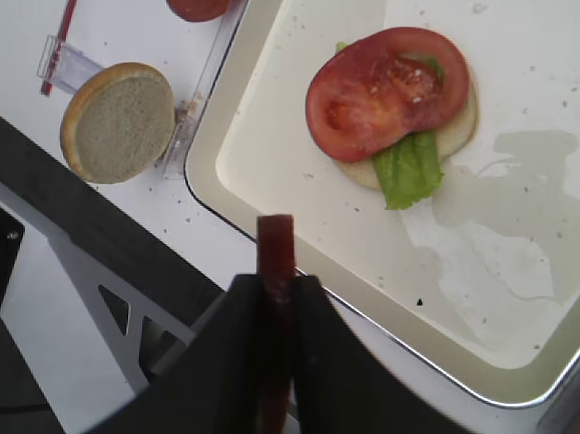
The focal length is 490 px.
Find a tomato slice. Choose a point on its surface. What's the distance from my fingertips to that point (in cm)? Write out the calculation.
Where the fingertips would meet: at (277, 313), depth ~ 11.9 cm
Tomato slice: at (372, 96), depth ~ 27.2 cm
Forward = object depth - fingertip depth = 27.2 - 11.9 = 15.3 cm
Right of the fingertips ~ 5.2 cm
Down from the fingertips ~ -7.9 cm
Straight-line distance = sqrt(forward**2 + right**2 + down**2) = sqrt(15.3**2 + 5.2**2 + (-7.9)**2) = 18.0 cm
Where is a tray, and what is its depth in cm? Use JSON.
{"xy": [477, 276], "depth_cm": 27.8}
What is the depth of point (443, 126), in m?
0.267
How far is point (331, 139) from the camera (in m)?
0.283
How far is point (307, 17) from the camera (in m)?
0.317
